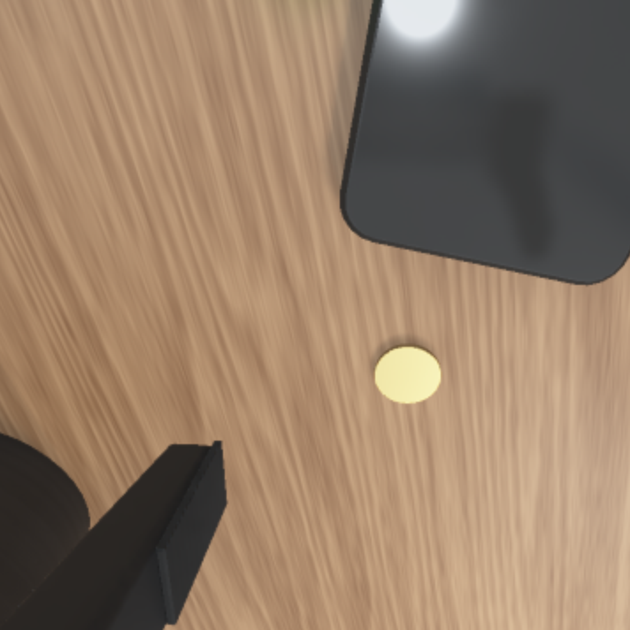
Could you tell me how far apart the coin @ (407, 374) and the phone @ (545, 50) really are, in mm?
about 82 mm

Guess how far the spot at pixel (537, 353) is from the lens. Answer in mm.
about 150 mm

is the coin @ (407, 374) behind the phone @ (545, 50) depth-wise
True or false?
true

Estimate the distance that separates the spot at pixel (537, 353) and the spot at pixel (501, 206). Answer in mm.
about 45 mm

Is the spot at pixel (492, 627) in excess of 400 mm from the lens? True or false?
false

